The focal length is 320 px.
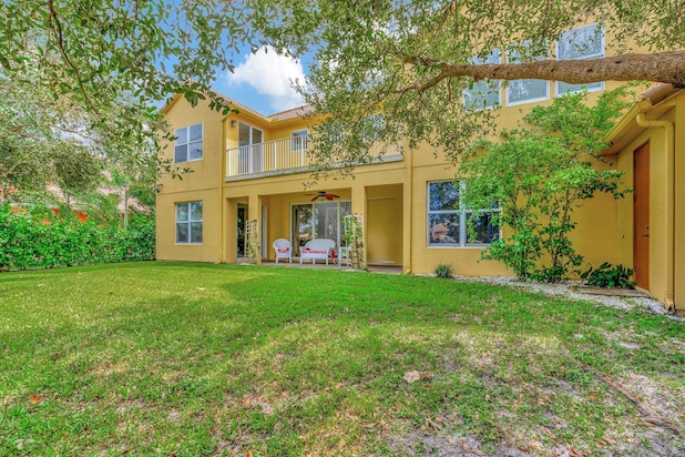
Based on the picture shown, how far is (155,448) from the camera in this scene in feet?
6.89

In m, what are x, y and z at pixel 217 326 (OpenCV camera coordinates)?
(-1.69, 1.33, 4.41)

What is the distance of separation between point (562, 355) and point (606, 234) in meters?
5.73

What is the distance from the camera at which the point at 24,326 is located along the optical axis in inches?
182

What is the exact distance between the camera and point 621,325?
13.8 feet

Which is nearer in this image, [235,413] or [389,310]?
[235,413]

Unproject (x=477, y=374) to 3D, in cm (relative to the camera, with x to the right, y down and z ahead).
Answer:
(123, 133, 293)

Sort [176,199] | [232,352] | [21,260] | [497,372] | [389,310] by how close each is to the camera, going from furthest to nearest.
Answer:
[176,199] > [21,260] > [389,310] > [232,352] > [497,372]

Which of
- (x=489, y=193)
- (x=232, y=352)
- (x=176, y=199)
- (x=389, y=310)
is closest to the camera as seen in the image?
(x=232, y=352)

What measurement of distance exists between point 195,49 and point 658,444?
6153 millimetres

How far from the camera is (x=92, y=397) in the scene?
275 centimetres

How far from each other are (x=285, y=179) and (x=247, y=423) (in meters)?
10.2

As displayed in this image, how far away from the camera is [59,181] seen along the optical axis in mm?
11016

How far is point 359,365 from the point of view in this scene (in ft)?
10.3

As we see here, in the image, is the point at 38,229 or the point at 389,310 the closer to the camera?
the point at 389,310

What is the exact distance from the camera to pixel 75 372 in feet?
10.5

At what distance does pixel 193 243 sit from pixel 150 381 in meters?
12.3

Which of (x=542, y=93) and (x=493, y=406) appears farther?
(x=542, y=93)

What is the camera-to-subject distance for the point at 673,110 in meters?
4.79

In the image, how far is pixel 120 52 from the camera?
3.59 metres

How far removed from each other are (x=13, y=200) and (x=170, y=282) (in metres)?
8.73

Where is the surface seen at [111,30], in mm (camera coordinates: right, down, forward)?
(-2471, -2118, 3496)

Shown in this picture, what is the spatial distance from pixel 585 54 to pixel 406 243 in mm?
6313
